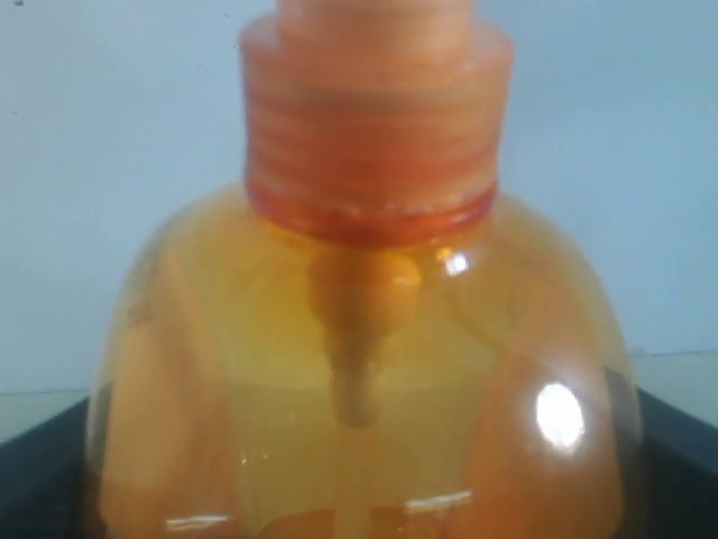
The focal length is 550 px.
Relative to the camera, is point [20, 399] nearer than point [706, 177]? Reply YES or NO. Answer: NO.
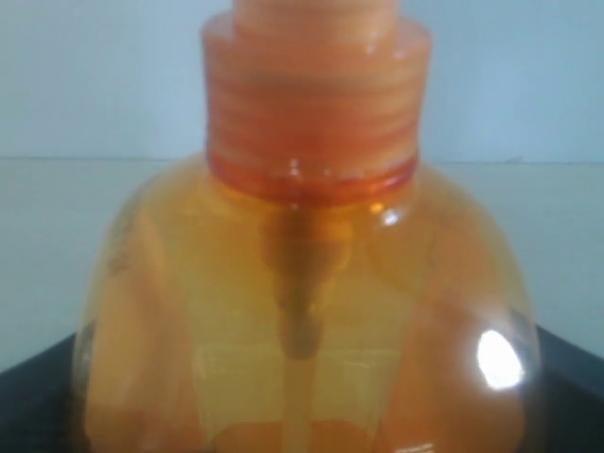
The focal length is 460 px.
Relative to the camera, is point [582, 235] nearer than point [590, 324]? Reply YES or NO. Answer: NO.
